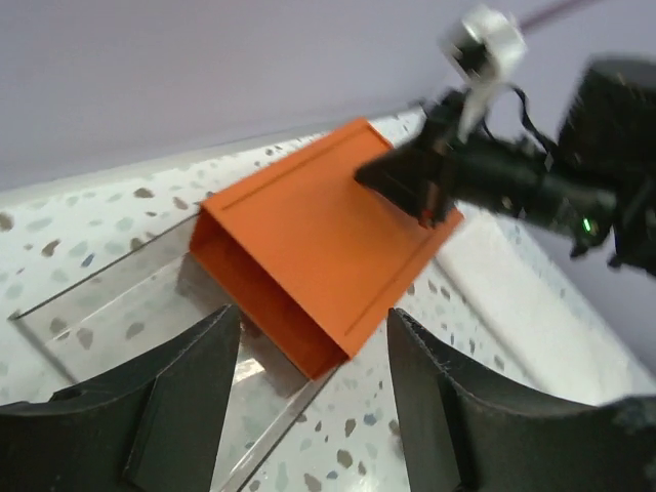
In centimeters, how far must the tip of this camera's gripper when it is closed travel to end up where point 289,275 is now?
15.5

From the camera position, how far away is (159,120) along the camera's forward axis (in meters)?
0.453

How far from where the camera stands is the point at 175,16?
1.154 feet

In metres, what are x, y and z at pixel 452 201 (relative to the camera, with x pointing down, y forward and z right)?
(-0.039, 0.324, 0.096)

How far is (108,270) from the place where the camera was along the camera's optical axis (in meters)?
0.391

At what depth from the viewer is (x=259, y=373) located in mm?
403

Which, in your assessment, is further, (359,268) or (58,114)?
(58,114)

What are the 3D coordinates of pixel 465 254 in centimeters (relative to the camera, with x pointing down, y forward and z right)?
(0.8, 61.3, 20.2)

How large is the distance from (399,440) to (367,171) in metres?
0.288

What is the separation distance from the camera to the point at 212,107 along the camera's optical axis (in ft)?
1.607

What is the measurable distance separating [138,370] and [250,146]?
20.29 inches

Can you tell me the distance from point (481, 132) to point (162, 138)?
14.65 inches

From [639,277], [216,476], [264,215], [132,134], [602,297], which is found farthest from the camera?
[602,297]

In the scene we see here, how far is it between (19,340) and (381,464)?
1.159ft

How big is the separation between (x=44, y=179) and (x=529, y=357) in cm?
64.3

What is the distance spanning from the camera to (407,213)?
364mm

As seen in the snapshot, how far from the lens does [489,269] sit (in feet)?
2.048

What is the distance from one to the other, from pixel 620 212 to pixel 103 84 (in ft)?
1.443

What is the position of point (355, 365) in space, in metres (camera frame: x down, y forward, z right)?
(0.132, 0.455, 0.023)

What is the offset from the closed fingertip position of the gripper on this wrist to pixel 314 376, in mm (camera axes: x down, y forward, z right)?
(83, 189, -9)

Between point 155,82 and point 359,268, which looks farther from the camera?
point 155,82

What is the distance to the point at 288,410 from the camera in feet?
1.302

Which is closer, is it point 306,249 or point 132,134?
point 306,249

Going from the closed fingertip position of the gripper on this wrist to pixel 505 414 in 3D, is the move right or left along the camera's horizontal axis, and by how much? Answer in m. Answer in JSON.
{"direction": "right", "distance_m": 0.031}

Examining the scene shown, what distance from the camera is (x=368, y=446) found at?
1.355 feet

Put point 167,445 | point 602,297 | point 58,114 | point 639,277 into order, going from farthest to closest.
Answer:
point 602,297 → point 639,277 → point 58,114 → point 167,445

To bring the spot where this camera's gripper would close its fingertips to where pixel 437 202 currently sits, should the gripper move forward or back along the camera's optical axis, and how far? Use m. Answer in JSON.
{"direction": "forward", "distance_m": 0.174}
